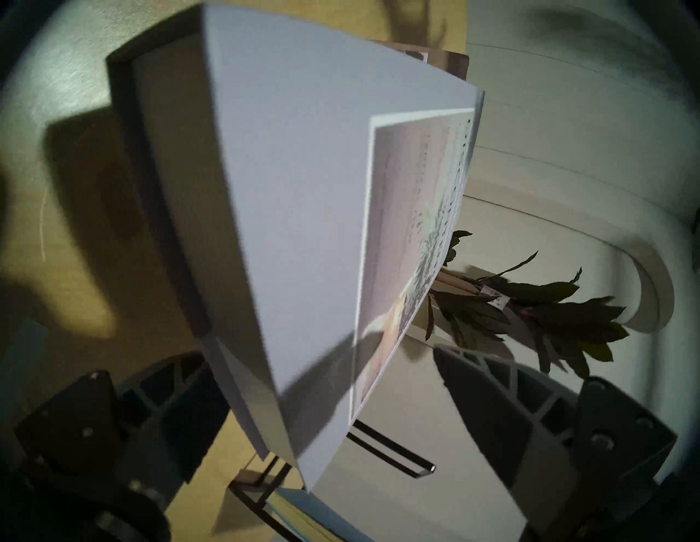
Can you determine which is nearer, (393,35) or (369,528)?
(393,35)

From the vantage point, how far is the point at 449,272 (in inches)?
52.35

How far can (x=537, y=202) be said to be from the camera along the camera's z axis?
1.77 meters

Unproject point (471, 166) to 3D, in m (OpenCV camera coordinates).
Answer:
(0.997, -0.836, 2.014)

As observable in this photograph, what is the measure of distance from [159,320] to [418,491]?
147.9cm

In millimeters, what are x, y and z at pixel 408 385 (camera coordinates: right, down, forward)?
(334, 615, 1396)

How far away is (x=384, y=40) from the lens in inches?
6.73

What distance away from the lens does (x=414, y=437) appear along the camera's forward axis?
124.8 cm

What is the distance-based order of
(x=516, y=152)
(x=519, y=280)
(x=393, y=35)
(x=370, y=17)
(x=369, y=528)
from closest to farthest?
(x=370, y=17) < (x=393, y=35) < (x=369, y=528) < (x=519, y=280) < (x=516, y=152)

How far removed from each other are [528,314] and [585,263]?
0.97m

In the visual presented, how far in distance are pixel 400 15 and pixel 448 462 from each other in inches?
61.20

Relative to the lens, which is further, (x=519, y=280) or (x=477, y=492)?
(x=519, y=280)

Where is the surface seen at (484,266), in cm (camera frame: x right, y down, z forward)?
(90.3, -3.4, 168.4)

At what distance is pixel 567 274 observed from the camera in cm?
156.0

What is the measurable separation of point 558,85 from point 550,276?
127.6 centimetres

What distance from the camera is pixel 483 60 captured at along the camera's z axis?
5.162 feet

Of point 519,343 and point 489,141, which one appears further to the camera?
point 489,141

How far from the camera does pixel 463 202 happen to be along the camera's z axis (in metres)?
2.04

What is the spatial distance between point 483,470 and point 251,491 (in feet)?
4.48

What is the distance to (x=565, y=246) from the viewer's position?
5.510 ft

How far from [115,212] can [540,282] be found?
1.98 meters

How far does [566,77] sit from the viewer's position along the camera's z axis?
131.4 cm

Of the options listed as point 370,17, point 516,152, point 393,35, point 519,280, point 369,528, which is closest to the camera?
point 370,17
